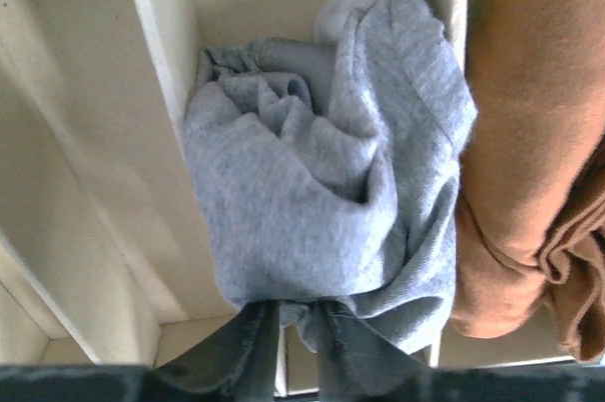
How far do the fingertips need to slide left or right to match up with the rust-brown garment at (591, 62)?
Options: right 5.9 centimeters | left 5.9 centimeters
right 5.9 centimeters
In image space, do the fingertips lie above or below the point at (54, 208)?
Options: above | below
below
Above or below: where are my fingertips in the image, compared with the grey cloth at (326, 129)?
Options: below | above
below
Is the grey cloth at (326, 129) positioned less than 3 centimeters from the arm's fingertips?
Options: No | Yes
No
